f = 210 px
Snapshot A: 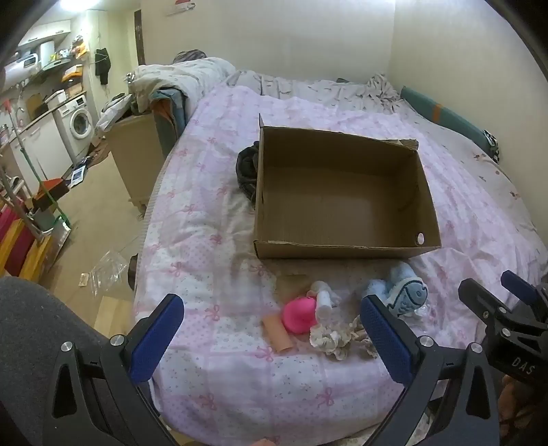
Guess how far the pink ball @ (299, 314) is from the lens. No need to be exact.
Depth: 239 millimeters.
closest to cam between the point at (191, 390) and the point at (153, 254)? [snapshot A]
The point at (191, 390) is closest.
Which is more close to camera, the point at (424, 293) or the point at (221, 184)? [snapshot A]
It's the point at (424, 293).
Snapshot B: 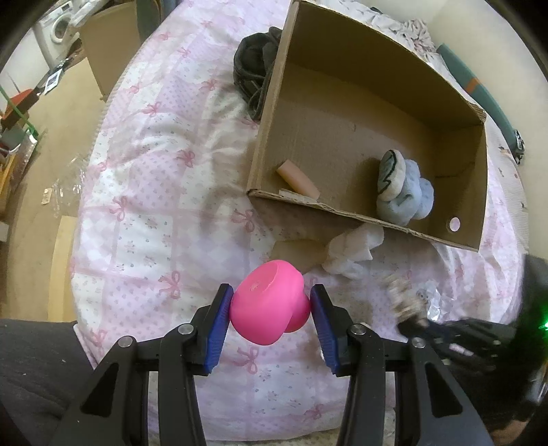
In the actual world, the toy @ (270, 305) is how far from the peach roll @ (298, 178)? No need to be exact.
The distance is about 147 millimeters.
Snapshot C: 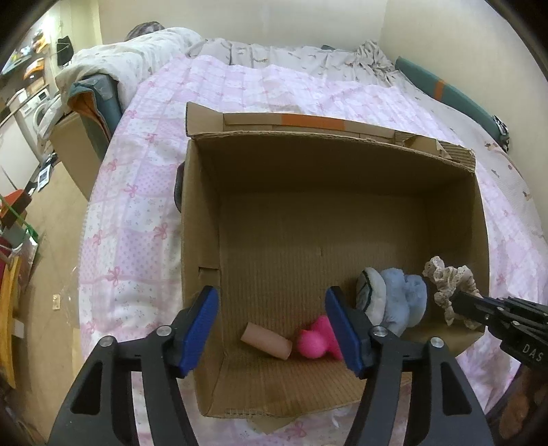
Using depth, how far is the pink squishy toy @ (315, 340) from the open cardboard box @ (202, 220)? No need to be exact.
It's about 142 millimeters.
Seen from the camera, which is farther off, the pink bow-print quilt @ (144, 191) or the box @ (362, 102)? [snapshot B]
The box is further.
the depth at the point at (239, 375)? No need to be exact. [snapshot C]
Maybe 155 millimeters.
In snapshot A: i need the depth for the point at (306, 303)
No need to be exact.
The depth is 240 millimeters.
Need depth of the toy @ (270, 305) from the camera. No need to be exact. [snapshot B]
Roughly 89 millimeters.
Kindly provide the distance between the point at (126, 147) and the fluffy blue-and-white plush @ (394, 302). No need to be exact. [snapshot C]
approx 450 millimeters
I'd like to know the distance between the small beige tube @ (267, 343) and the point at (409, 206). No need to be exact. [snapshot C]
Estimated: 241 millimeters.
